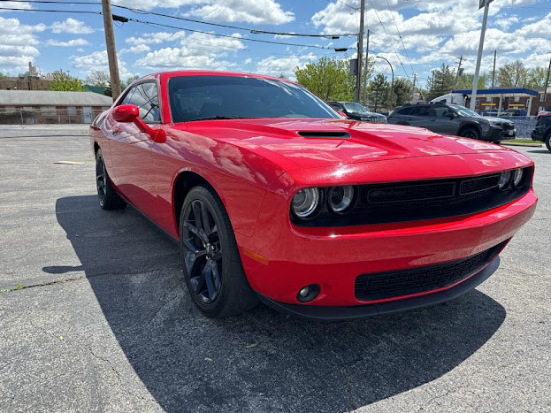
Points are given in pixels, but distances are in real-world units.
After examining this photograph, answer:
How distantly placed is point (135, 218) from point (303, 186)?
335 cm

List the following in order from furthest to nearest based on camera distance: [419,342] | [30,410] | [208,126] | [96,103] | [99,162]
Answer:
[96,103], [99,162], [208,126], [419,342], [30,410]

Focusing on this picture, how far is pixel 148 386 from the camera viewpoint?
179cm

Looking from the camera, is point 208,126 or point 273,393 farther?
point 208,126

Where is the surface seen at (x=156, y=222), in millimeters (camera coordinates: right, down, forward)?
(-898, 120, 3112)

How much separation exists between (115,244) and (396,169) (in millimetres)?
2757

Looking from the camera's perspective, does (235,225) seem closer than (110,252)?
Yes

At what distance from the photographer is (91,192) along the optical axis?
603 centimetres

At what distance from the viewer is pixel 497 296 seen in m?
2.70

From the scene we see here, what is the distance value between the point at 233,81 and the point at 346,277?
2.21 meters

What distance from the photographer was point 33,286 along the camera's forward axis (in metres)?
2.75

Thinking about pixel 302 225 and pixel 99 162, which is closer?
pixel 302 225

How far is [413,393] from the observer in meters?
1.76

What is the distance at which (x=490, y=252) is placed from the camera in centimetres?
243

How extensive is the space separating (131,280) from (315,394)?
1.67 metres

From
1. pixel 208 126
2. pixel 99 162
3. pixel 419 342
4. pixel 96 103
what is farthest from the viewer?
pixel 96 103

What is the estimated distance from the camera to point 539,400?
5.62ft

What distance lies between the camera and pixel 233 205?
75.8 inches

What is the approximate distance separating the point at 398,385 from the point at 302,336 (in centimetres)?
56

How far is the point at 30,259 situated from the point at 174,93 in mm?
1753

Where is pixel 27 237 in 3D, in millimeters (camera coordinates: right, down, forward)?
(-2320, 290, 3846)

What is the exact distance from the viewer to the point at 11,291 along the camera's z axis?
2.68 metres

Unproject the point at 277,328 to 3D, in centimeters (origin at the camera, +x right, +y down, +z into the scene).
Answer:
(1, 67, 227)
